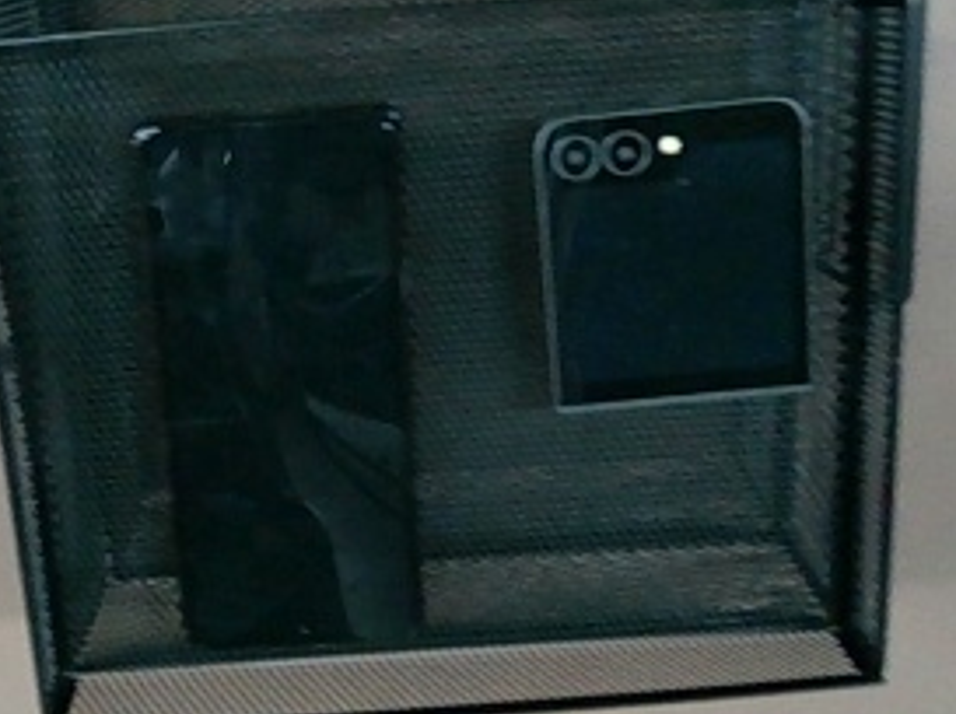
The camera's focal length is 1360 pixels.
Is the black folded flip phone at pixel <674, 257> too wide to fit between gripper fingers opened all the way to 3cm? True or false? True.
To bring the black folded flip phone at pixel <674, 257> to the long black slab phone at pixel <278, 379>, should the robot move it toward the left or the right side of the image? Left.
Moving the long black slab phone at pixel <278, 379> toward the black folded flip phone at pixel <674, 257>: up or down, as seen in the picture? Up.
